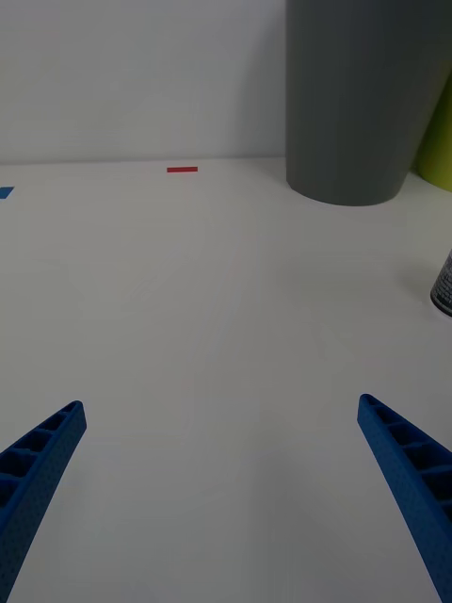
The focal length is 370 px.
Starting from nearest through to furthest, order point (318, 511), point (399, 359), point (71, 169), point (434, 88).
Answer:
1. point (318, 511)
2. point (399, 359)
3. point (434, 88)
4. point (71, 169)

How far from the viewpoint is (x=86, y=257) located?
1.242 ft

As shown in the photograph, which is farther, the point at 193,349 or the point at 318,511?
the point at 193,349

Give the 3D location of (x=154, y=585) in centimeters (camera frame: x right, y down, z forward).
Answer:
(-3.3, 13.3, 17.3)

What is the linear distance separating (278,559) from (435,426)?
13.0 centimetres

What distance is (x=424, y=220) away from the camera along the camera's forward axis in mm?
439

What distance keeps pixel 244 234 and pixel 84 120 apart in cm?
32.0

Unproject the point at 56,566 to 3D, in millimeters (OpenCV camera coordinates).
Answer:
(-82, 128, 179)

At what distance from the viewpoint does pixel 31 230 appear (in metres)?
0.420

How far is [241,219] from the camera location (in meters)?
0.440

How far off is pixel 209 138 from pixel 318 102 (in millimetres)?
209

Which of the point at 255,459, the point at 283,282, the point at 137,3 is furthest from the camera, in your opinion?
the point at 137,3

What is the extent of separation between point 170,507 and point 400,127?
0.425 meters

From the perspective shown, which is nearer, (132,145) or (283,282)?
(283,282)

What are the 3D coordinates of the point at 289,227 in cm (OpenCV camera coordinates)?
(7.4, -8.7, 42.5)

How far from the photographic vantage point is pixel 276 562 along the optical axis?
0.180 m

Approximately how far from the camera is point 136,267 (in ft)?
1.200

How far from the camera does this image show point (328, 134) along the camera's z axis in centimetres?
41.7

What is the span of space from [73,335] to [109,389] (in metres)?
0.065

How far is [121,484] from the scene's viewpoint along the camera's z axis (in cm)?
20.8

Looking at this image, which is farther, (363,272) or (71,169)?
(71,169)

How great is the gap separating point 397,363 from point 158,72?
0.479 metres

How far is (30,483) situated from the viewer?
0.357 ft
